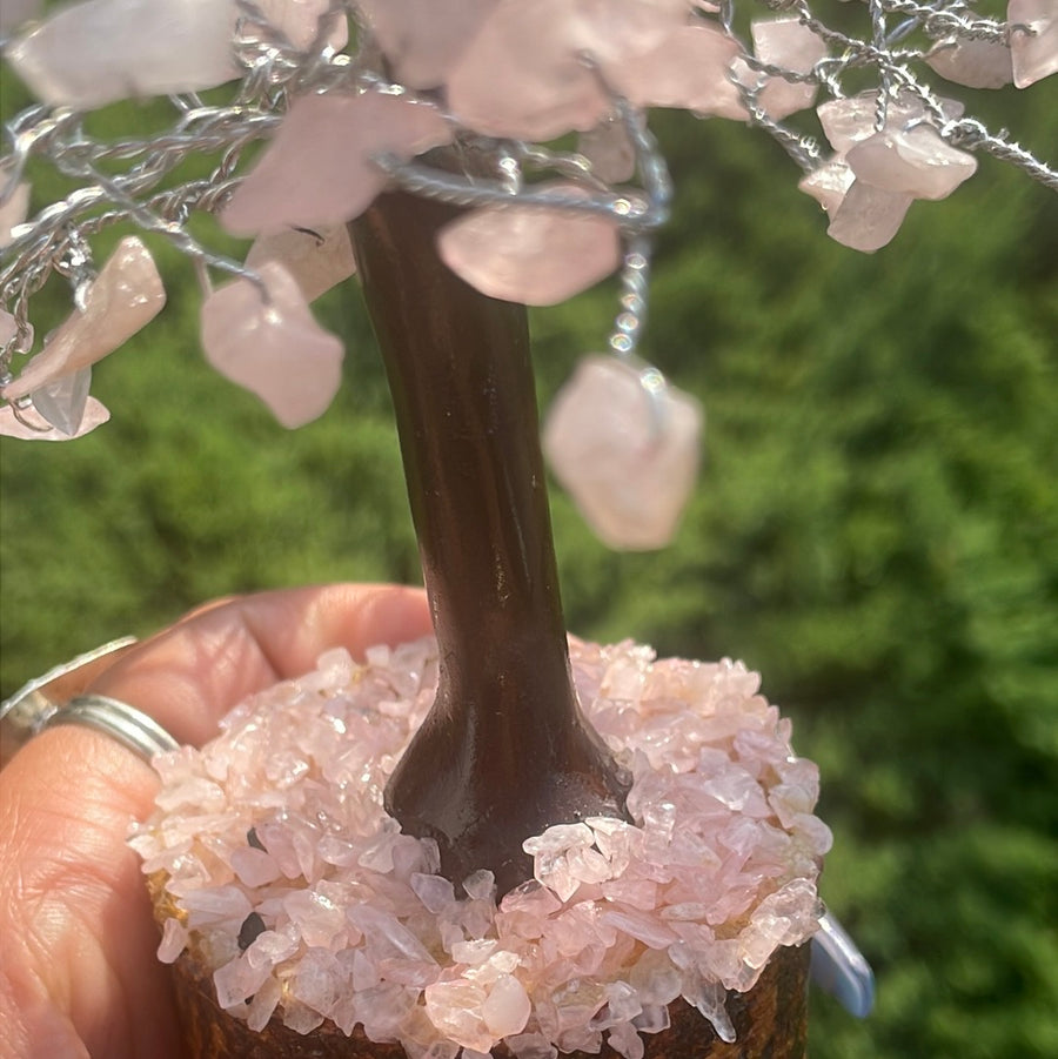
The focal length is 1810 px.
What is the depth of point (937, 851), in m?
0.377
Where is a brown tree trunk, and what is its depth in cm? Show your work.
Pixel: (479, 560)
Opposite edges: (417, 198), (521, 879)
Apparent size = sqrt((521 - 417)**2 + (879 - 198)**2) = 689 px
Physical size ~ 8.3 cm
Depth = focal length * physical size / apparent size = 1810 * 8.3 / 689 = 21.8 cm
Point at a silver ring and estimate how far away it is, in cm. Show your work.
Pixel: (115, 723)
Opposite edges: (60, 706), (179, 744)
Apparent size = sqrt((179 - 60)**2 + (744 - 706)**2) = 125 px
Physical size ~ 1.9 cm
Depth = focal length * physical size / apparent size = 1810 * 1.9 / 125 = 27.5 cm
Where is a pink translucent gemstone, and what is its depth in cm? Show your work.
Pixel: (329, 160)
Opposite edges: (221, 221), (428, 106)
Apparent size = sqrt((428 - 221)**2 + (221 - 106)**2) = 237 px
Physical size ~ 2.1 cm
Depth = focal length * physical size / apparent size = 1810 * 2.1 / 237 = 16.0 cm
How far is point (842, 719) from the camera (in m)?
0.402
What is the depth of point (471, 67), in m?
0.159
